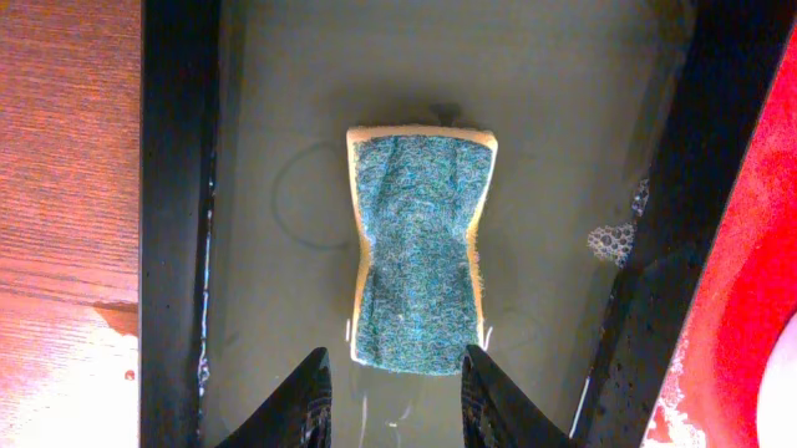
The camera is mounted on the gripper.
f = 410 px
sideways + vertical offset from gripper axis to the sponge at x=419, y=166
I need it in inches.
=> It's 0.3 inches to the right and 1.1 inches up.
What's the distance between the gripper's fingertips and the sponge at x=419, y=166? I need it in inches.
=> Something like 2.8 inches.
